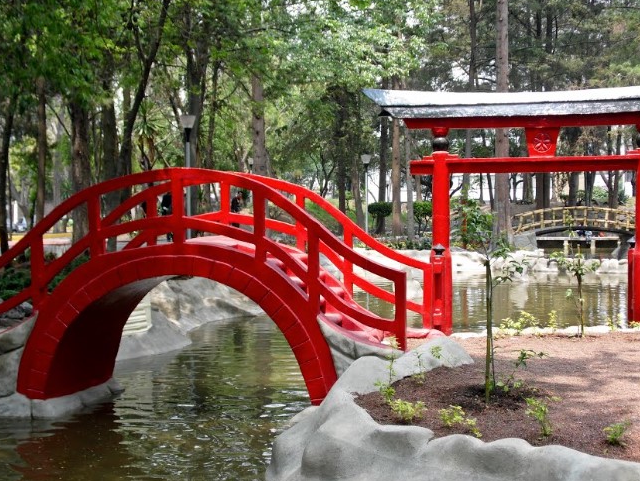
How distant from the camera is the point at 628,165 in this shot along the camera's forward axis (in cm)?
1249

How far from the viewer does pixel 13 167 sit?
46093mm

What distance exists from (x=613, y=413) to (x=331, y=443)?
2292mm

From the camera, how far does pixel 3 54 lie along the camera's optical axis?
639 inches

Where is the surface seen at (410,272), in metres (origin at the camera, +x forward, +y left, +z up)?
(27.05, -2.91, -1.02)

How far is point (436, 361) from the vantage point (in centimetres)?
862

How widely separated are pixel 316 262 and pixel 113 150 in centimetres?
1153

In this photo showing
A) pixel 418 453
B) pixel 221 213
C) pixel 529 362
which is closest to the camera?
pixel 418 453

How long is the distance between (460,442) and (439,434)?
0.50 metres

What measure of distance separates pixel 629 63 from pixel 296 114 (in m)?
17.0

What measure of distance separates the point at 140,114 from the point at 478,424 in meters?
26.3

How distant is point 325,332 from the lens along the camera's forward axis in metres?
8.57

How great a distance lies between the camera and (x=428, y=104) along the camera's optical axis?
12545 mm

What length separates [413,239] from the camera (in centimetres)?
3548

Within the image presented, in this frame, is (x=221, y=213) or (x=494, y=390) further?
(x=221, y=213)

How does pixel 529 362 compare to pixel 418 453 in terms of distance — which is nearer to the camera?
pixel 418 453

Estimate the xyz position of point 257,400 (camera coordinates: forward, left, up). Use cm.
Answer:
(1092, 81, -206)

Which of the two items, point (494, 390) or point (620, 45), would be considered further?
point (620, 45)

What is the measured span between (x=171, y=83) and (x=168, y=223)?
43.1ft

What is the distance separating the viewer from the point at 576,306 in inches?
785

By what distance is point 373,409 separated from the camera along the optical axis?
7087 millimetres

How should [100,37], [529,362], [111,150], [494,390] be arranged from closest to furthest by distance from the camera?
1. [494,390]
2. [529,362]
3. [100,37]
4. [111,150]

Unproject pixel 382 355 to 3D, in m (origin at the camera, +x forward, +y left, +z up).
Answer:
(8.51, -0.63, -1.16)
